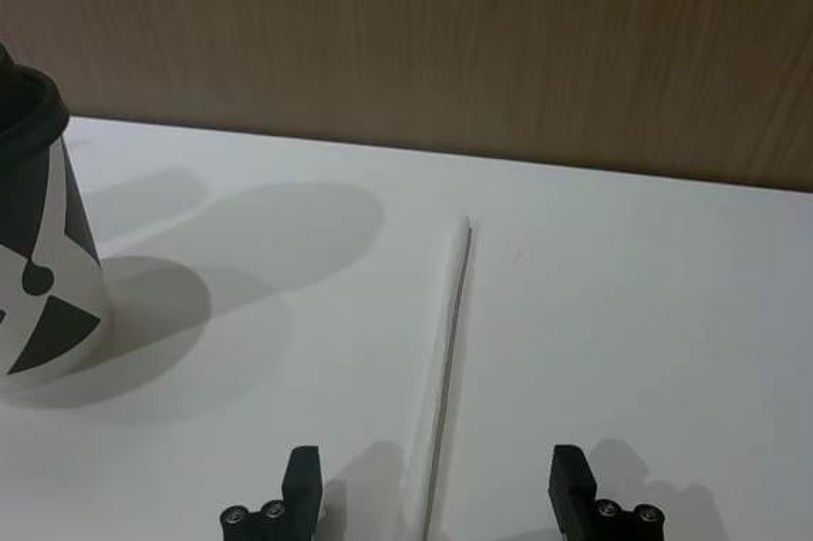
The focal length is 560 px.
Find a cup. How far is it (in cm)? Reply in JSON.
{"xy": [23, 283], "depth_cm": 18.3}
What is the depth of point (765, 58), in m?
0.28
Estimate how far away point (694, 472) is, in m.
0.19
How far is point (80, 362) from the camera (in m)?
0.22
